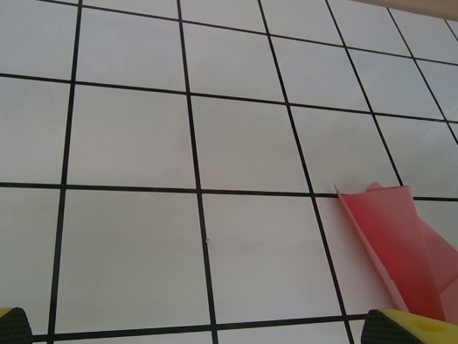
Input: Does the TCP fall short of the pink paper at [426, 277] after 6 centimeters along its heading? Return a boolean.
Output: true
Input: What lateral offset separates the pink paper from the gripper's fingertips? Roughly is fine.
Output: 18 centimeters to the right, roughly.
